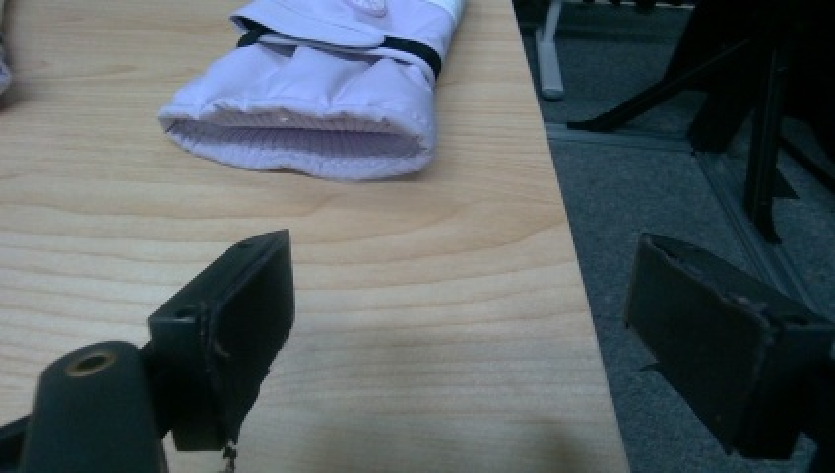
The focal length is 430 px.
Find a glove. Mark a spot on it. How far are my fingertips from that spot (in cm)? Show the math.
Where the fingertips would meet: pixel (450, 261), depth ≈ 11.2 cm
Glove: pixel (312, 103), depth ≈ 15.9 cm
Ahead = object depth − fingertip depth = 15.9 − 11.2 = 4.7 cm
Right of the fingertips ≈ -4.8 cm
Down from the fingertips ≈ -5.6 cm
Total distance = √(ahead² + right² + down²) = √(4.7² + (-4.8)² + (-5.6)²) = 8.7 cm
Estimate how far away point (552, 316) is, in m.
0.137
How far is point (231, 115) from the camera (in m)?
0.164
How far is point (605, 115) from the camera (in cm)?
126.7
